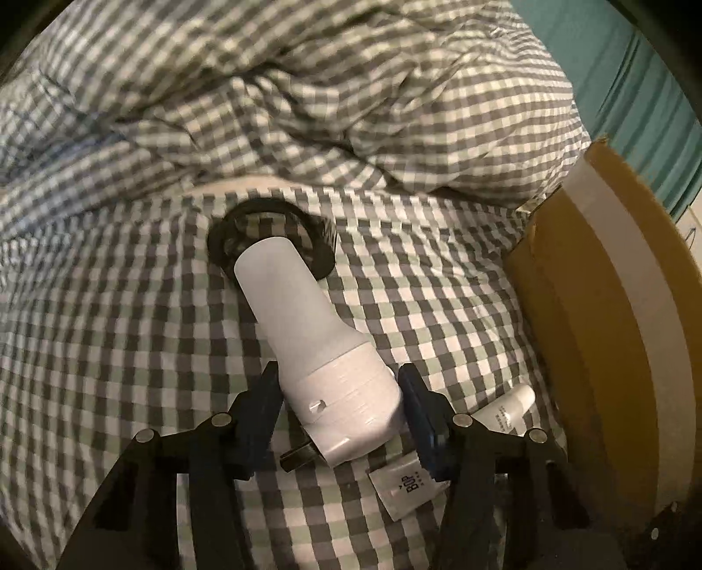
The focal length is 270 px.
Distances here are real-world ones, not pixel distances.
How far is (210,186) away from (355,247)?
0.439 ft

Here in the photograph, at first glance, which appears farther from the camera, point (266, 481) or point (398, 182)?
point (398, 182)

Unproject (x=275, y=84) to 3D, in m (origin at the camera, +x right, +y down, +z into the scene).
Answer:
(-0.053, -0.175, 0.163)

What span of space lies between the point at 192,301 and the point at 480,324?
0.615 feet

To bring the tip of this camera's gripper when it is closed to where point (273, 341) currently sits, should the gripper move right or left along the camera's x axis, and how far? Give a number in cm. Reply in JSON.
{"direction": "left", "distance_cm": 2.8}

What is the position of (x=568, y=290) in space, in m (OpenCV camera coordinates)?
(0.155, -0.007, 0.135)

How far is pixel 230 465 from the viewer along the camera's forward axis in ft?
0.21

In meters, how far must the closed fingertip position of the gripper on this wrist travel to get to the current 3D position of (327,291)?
0.05

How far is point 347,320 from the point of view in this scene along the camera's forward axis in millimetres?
156

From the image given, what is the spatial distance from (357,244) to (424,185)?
3.72 inches

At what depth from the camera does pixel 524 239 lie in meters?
0.17

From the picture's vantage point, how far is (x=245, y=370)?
0.423 ft

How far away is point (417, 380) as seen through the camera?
103 mm

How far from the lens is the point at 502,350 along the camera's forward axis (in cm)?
16.4

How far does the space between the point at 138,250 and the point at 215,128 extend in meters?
0.11

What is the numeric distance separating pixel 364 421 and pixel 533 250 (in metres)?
0.17

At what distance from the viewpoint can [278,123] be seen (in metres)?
0.19

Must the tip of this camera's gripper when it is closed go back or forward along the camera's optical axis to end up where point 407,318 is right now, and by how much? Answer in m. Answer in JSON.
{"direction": "forward", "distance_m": 0.036}

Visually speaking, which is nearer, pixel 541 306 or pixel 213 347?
pixel 213 347

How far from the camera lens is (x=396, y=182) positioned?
0.23 m

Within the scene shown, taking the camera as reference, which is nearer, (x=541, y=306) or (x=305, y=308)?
(x=305, y=308)

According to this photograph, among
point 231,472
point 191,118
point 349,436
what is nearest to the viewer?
point 231,472

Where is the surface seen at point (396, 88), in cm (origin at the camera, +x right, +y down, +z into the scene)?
(4.2, -15.8, 15.3)

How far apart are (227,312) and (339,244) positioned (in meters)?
0.09

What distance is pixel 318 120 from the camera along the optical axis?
185 millimetres

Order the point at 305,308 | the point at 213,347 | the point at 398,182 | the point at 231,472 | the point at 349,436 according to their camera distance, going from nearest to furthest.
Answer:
the point at 231,472, the point at 349,436, the point at 305,308, the point at 213,347, the point at 398,182

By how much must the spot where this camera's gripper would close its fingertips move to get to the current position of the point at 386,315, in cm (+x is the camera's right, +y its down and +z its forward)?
(2.8, -2.6, 3.4)
